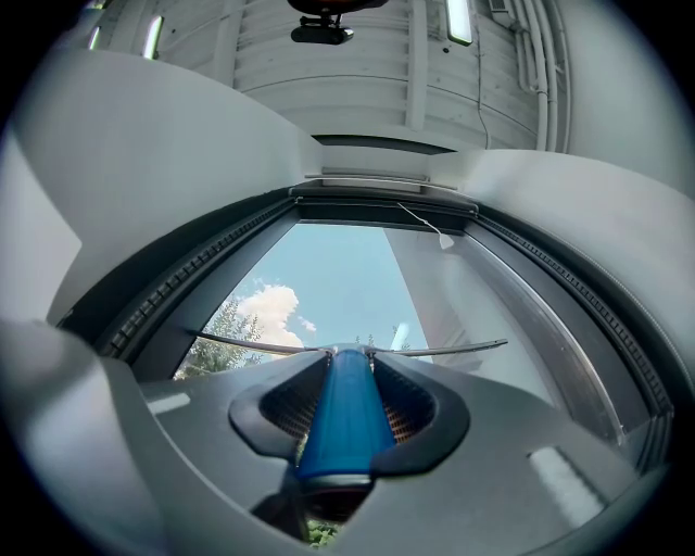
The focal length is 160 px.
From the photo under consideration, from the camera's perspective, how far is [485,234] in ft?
1.476

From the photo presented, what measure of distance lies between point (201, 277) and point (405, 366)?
251mm

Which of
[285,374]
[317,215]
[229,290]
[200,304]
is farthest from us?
[317,215]

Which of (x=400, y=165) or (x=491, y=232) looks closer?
(x=491, y=232)

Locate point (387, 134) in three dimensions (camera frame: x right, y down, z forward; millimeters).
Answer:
(270, -1039, 998)

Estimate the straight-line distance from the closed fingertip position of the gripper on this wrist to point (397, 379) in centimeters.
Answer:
4.4

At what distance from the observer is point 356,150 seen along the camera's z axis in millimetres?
1000

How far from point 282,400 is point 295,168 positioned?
733mm

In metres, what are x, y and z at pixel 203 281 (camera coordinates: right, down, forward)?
(-0.199, 0.012, 0.178)

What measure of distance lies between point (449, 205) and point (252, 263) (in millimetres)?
628

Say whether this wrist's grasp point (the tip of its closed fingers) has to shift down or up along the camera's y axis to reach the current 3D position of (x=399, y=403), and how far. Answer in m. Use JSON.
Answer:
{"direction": "down", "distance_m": 0.020}

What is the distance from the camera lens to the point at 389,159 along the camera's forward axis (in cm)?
102.2

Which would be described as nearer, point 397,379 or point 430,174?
point 397,379

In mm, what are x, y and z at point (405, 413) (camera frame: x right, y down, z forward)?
(29, 75, 70)

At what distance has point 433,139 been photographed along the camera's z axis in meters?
0.988

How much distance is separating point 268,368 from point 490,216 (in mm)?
715

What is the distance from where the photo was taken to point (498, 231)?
1.296ft

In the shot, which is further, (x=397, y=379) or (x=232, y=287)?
(x=232, y=287)

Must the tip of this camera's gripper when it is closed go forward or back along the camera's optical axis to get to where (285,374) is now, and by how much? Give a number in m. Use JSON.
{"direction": "back", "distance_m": 0.036}

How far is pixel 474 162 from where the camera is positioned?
0.550 meters

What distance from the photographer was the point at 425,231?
1.937 ft

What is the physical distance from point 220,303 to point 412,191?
1.335 metres

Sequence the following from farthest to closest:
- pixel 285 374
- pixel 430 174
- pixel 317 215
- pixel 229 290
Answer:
pixel 430 174, pixel 317 215, pixel 229 290, pixel 285 374

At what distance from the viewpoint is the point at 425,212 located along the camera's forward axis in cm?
51.6

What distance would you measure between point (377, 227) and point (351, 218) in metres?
0.098

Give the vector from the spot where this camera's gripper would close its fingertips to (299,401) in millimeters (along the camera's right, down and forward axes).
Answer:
(-21, 17, -32)

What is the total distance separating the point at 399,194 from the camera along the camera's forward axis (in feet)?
1.671
